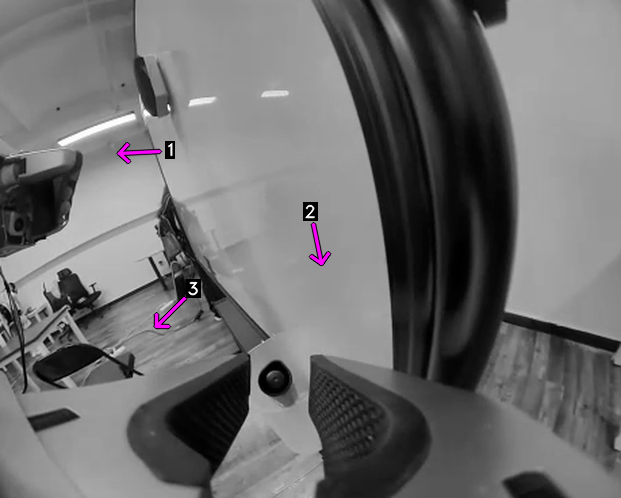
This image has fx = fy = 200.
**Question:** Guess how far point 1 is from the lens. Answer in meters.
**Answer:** 2.92 m

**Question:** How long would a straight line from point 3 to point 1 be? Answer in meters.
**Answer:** 3.70 m

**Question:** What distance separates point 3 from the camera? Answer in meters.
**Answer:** 2.10 m

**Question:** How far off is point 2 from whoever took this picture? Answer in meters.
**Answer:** 0.13 m

